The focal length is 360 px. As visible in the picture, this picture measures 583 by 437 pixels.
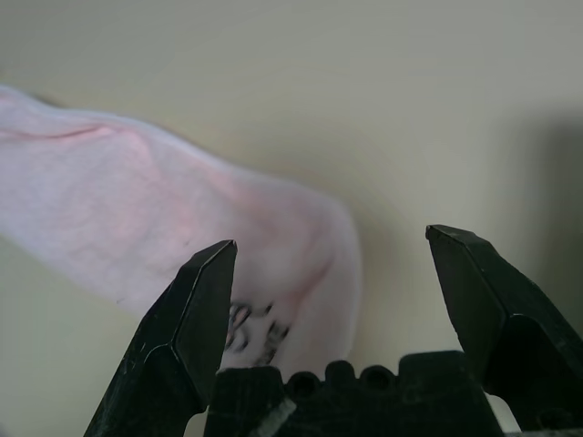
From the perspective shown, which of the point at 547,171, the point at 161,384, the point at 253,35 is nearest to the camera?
the point at 161,384

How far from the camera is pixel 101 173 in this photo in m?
0.269

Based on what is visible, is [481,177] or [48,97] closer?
[481,177]

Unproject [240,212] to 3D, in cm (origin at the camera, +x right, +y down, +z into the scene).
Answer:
(-3.1, -0.4, 24.0)

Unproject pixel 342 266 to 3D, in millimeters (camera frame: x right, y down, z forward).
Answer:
(33, 28, 213)

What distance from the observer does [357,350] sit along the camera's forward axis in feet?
0.634

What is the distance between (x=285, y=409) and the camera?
0.061 meters

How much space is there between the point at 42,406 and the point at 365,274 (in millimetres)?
211

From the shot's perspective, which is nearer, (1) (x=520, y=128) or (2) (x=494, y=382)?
(2) (x=494, y=382)

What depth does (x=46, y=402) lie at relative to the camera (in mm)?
217

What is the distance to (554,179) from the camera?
20.7 cm

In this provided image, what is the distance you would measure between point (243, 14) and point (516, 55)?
22.2 cm

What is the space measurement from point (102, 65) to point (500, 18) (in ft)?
1.106

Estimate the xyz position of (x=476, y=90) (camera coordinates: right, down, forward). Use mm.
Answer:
(128, -86, 240)

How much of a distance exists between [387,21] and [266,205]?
0.586 feet

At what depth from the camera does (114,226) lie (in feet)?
0.825

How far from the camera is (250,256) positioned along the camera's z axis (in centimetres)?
22.6

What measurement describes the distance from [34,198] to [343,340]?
0.836ft

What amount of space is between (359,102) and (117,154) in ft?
0.608

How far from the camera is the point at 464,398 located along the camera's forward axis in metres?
0.059

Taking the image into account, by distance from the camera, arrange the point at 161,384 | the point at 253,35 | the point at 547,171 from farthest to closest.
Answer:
the point at 253,35, the point at 547,171, the point at 161,384

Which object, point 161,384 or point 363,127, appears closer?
point 161,384

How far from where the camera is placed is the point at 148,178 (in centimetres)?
25.9
